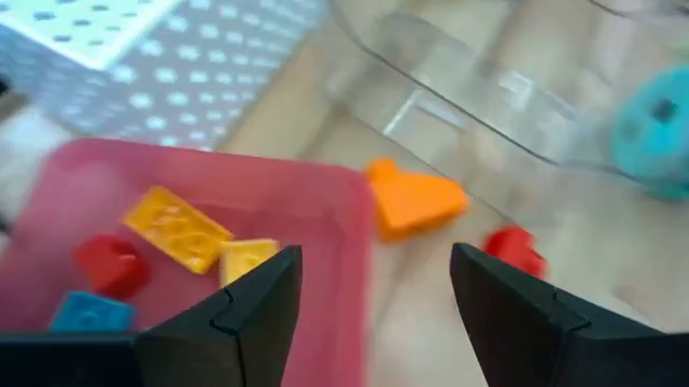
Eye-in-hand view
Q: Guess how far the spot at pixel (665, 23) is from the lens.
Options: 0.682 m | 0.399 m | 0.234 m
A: 0.399 m
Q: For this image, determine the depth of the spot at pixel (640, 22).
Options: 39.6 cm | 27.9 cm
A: 39.6 cm
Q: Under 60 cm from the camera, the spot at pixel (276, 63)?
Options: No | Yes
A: Yes
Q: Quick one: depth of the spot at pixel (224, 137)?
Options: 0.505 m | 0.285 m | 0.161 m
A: 0.285 m
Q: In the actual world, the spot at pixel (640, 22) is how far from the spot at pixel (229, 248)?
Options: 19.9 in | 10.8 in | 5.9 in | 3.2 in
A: 19.9 in
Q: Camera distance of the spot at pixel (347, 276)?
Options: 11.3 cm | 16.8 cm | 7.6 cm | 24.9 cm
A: 24.9 cm
